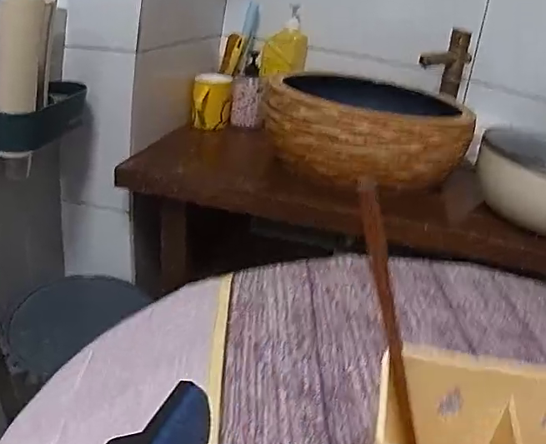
Question: How far does the purple striped cloth at x=297, y=351 sit from the spot at pixel x=296, y=112 in inches?
Answer: 17.6 inches

Question: What depth does the camera see the wooden stand at x=200, y=166 at in inches?
Answer: 34.6 inches

Question: distance camera the purple striped cloth at x=297, y=351
In inches, please.
Answer: 18.0 inches

